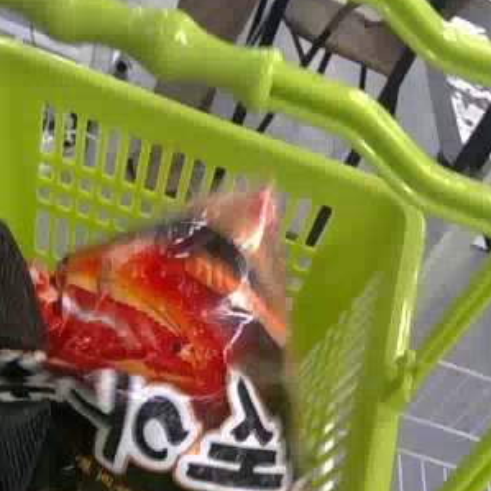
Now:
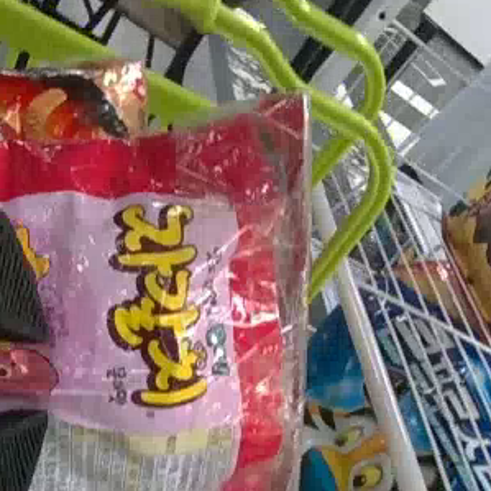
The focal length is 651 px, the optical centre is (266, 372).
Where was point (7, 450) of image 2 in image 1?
on the gripper
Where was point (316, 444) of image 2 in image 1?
out of view
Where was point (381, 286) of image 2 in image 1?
out of view
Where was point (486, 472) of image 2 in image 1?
out of view
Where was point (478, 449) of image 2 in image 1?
out of view
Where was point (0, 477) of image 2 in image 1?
on the gripper
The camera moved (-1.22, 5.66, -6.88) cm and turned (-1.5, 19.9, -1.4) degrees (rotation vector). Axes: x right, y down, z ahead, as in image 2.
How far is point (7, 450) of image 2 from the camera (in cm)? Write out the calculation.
Same point in image 1: it moves with the camera, so can't triangulate
Depth by eye ≈ 15.4 cm
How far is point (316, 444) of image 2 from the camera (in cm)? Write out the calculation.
Same point in image 1: out of view, so can't triangulate
Depth by eye ≈ 51.8 cm
